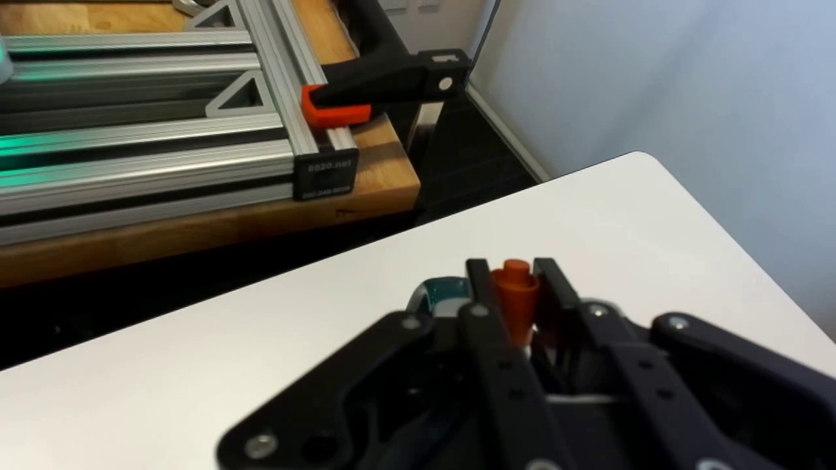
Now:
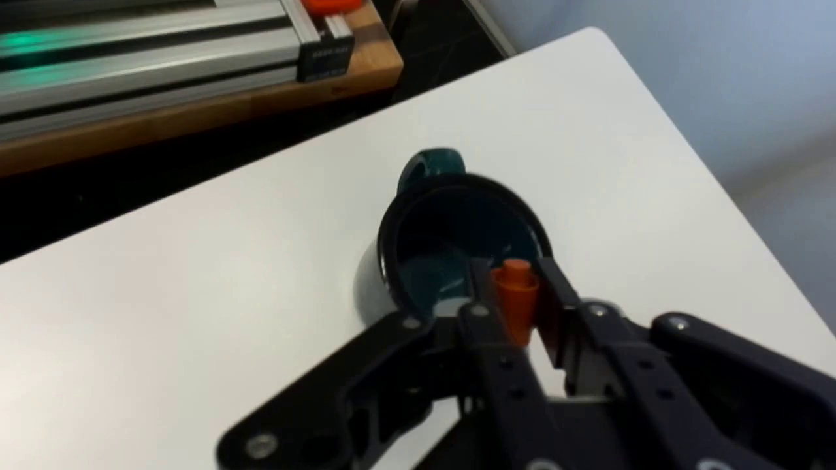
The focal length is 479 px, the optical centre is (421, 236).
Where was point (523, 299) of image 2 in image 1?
on the gripper
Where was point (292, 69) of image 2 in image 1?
[288, 186]
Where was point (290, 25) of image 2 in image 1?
[286, 136]
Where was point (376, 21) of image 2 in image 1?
[393, 140]
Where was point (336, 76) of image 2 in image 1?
[339, 194]
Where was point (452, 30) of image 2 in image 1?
[495, 173]
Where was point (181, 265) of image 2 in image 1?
[111, 418]
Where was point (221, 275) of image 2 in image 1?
[158, 433]
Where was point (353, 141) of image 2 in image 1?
[355, 268]
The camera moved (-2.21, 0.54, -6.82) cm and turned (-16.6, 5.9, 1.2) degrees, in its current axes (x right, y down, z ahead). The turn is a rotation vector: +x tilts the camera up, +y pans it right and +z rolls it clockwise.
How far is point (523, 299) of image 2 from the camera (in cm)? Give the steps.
Same point in image 1: it moves with the camera, so can't triangulate
Estimated depth ≈ 15.4 cm
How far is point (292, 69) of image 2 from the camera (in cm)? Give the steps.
Same point in image 1: (288, 186)
Lens distortion: small
Without the rotation = (288, 186) rotated by (16.6, -5.9, -1.2) degrees = (217, 36)
Shift in x = 217 − 292 = -75 px
Pixels from centre = 217 − 421 = -204 px
Depth = (focal length × move right − pixels from centre × move ahead) / shift = (479 × (-2.21) − (-204) × (-6.82)) / (-75) = (-1058.59 − 1391.28) / (-75) = -2449.87 / (-75) = 32.7 cm
